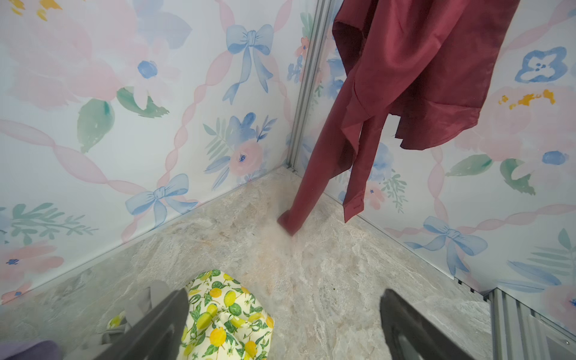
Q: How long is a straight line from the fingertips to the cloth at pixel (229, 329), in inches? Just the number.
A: 11.7
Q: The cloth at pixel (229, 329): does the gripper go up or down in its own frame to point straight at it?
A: down
